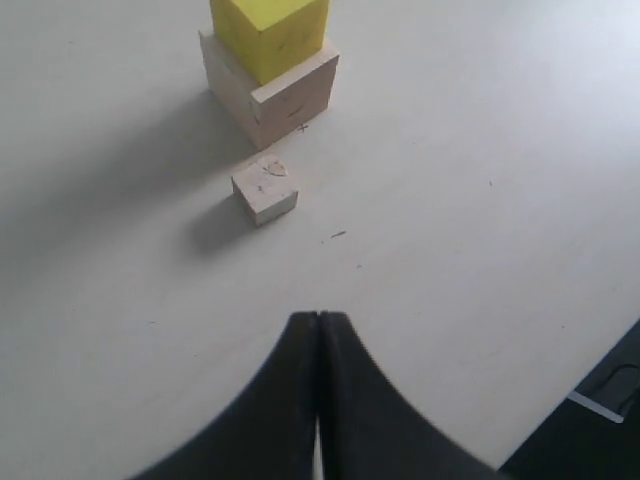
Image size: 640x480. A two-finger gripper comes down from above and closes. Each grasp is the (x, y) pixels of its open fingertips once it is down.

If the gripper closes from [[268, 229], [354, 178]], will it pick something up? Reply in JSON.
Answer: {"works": false, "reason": "finger_hits_object"}

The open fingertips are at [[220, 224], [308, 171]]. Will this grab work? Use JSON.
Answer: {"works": true}

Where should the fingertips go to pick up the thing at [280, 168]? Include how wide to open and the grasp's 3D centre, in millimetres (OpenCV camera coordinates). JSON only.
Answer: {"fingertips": [[232, 214], [296, 178]], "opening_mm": 63, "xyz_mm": [-45, -18, 415]}

